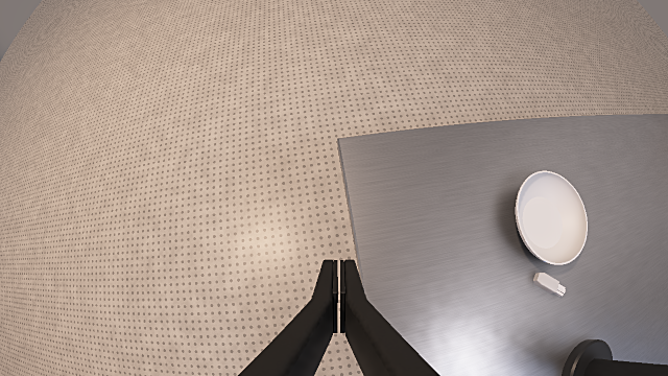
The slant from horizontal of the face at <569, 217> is 39°.
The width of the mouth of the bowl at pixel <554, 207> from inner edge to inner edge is 12 centimetres.
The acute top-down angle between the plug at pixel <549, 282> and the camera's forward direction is 54°.
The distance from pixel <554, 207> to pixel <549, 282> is 10 centimetres.
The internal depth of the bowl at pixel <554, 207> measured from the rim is 3 centimetres.
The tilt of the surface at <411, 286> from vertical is 90°.
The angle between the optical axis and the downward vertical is 22°.
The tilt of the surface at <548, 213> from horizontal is 0°.
